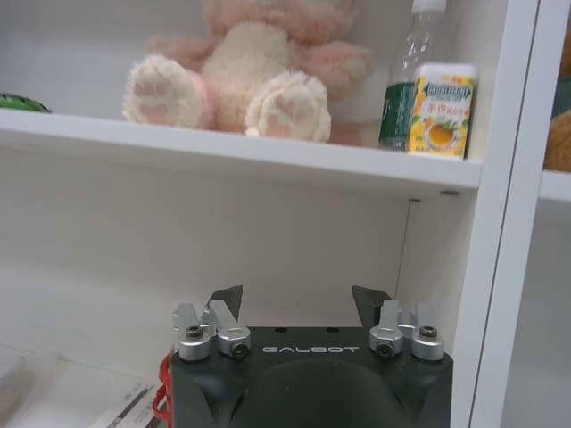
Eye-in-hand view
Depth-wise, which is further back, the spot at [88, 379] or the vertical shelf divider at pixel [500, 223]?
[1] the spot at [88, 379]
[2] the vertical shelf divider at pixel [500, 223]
[1]

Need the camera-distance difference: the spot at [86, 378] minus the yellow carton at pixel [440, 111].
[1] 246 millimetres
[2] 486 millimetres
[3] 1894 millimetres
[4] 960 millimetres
[1]

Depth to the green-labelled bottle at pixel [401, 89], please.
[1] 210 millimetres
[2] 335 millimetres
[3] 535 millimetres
[2]

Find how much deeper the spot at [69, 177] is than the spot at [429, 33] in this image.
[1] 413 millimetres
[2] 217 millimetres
[2]

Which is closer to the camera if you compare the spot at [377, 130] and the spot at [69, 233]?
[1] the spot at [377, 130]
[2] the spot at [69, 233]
[1]

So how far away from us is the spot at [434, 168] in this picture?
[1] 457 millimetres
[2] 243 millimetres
[2]

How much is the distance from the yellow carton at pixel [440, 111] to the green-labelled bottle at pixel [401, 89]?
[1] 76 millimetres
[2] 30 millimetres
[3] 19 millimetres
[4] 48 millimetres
[1]

